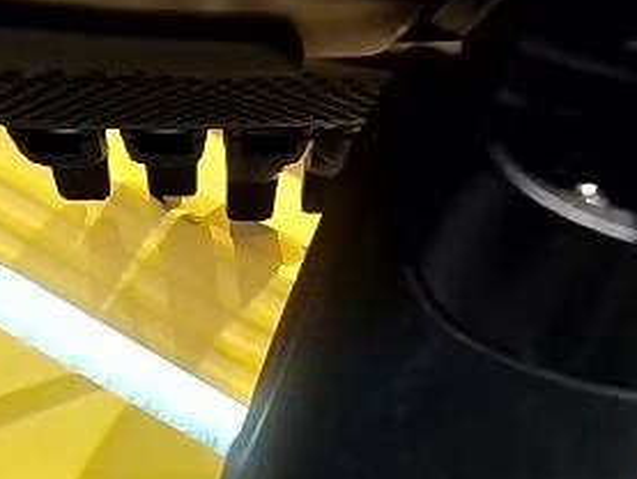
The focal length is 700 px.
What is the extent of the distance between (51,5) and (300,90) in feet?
0.09

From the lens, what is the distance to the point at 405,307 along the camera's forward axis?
0.06 m

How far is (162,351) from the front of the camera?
228 mm

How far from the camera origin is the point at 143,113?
0.08m

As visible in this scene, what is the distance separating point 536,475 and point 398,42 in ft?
0.14

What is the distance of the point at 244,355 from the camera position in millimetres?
225

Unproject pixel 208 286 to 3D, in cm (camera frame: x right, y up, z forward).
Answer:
(-3.5, -1.6, 22.0)

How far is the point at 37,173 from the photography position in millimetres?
223

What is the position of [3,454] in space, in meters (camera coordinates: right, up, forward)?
(-0.313, -0.216, 0.654)

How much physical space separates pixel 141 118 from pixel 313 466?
0.05 meters

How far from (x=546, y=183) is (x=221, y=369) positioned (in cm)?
18.2

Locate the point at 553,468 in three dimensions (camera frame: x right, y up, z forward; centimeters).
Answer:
(2.1, -2.1, 6.7)

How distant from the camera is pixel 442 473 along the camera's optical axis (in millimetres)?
69

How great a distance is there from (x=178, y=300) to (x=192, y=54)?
6.47 inches

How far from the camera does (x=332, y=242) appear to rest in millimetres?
74

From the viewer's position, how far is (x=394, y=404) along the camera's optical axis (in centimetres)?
6.7

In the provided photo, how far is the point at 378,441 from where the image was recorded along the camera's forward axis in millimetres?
69

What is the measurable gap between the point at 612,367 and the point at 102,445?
757 mm
